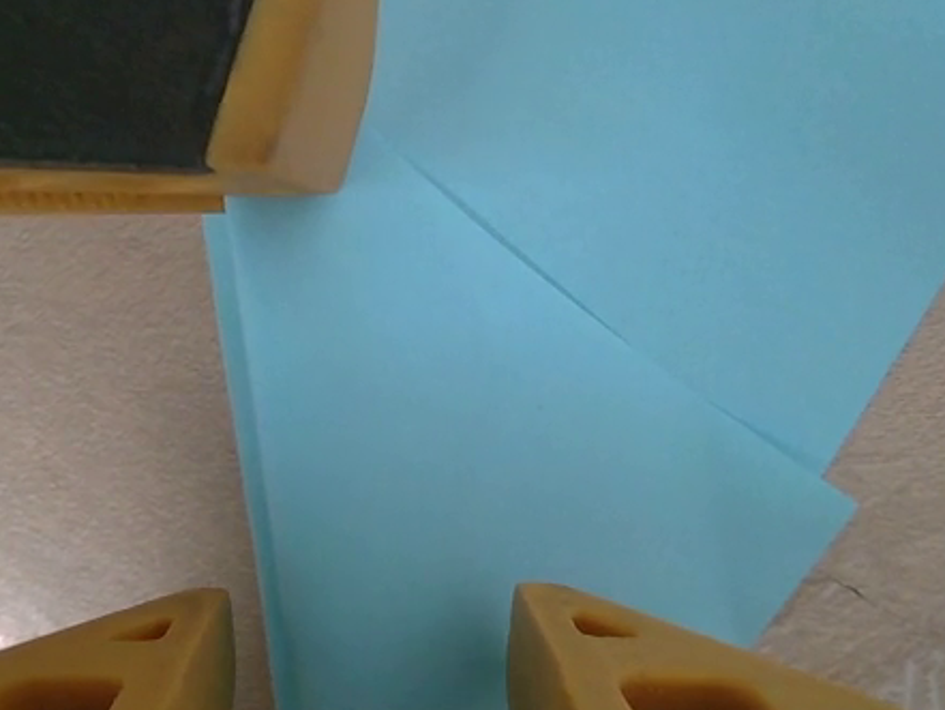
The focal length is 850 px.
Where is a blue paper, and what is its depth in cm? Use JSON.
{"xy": [455, 438], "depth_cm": 10.8}
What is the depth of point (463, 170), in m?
0.11
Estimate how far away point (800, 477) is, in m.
0.10
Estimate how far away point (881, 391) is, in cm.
10.5
